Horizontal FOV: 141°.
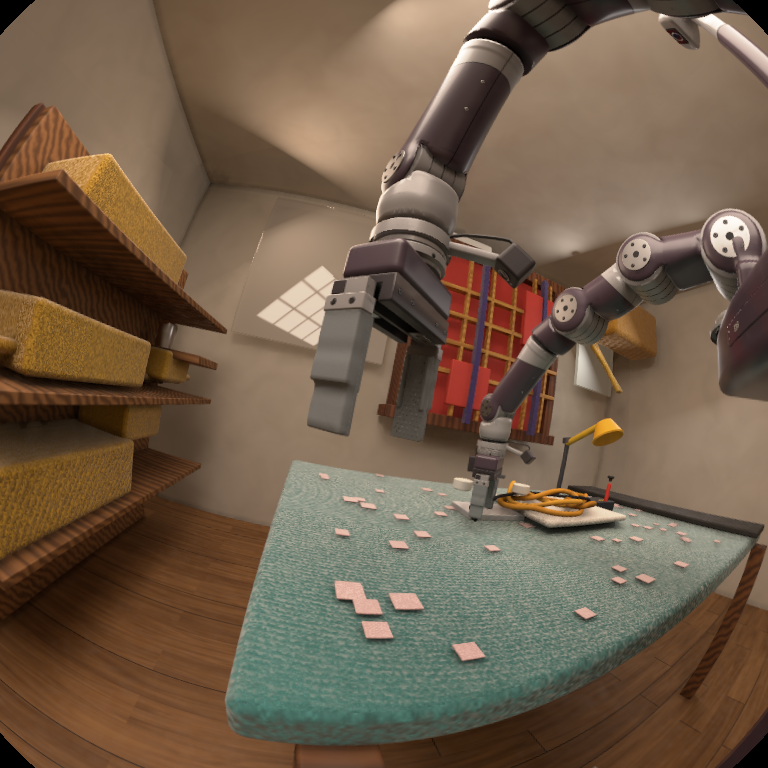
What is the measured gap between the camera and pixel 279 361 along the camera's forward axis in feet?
7.09

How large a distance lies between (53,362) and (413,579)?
0.90 metres

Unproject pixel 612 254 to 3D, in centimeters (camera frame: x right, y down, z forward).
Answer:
(194.3, -110.1, 200.3)

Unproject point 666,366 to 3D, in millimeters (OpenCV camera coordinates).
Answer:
(2752, -170, 2167)

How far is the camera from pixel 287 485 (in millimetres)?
729

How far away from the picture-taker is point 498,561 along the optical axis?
1.525ft

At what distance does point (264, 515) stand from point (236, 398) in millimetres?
888

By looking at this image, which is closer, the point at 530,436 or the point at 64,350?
the point at 64,350

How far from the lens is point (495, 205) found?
1.96 m

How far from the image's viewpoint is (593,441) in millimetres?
960

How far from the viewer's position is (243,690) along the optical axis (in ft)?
0.42

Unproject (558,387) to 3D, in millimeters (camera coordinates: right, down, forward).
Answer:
(1691, 34, 2709)

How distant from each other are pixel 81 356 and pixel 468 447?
248.8 centimetres

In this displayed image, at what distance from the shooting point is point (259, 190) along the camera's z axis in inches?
85.62

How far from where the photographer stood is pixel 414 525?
0.62 m

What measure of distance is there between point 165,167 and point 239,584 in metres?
2.57

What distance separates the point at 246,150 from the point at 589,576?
279.0 cm

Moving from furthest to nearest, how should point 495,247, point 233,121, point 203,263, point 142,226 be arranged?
point 495,247 → point 203,263 → point 233,121 → point 142,226

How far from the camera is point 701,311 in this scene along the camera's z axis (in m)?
1.77

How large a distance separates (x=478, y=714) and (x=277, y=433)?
7.066ft

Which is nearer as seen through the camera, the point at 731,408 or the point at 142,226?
the point at 142,226

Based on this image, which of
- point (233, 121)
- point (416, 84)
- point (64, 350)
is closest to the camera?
point (64, 350)
